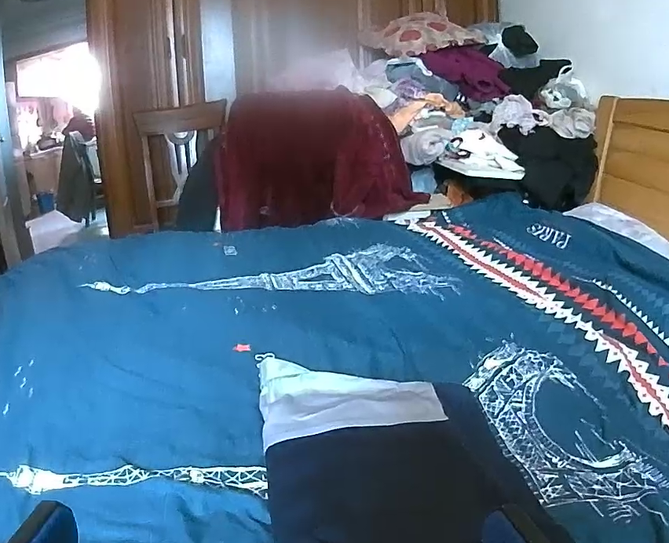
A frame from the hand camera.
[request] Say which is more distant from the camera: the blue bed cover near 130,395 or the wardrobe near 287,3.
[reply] wardrobe
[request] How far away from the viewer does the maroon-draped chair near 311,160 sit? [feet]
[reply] 5.4
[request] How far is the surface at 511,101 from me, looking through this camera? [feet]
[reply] 5.4
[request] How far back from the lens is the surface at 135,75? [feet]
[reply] 6.5
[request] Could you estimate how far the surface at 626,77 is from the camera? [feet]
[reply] 4.4
